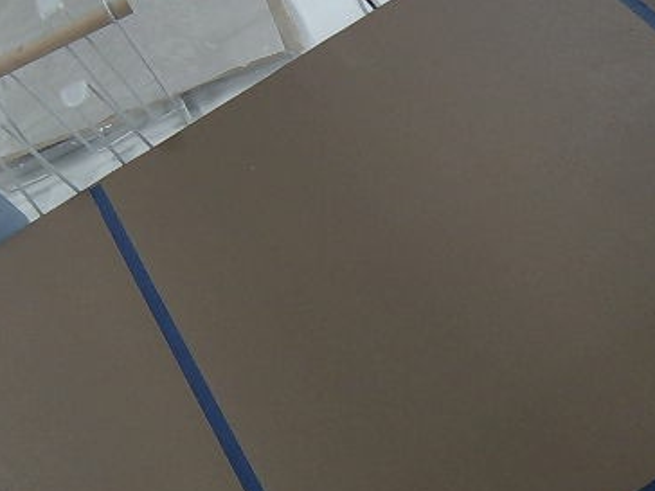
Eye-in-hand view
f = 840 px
- Is it the case that the surface at (308, 96) lies farther from the camera than the surface at (493, 330)?
= yes
- Find the distance between the surface at (562, 144) and the camera. In m, please. Just the number.
= 0.558
- the depth at the surface at (315, 173)? In m, please. Just the number.
= 0.598
- What's the camera depth reading for the surface at (27, 324)? In m, please. Just the number.
= 0.598
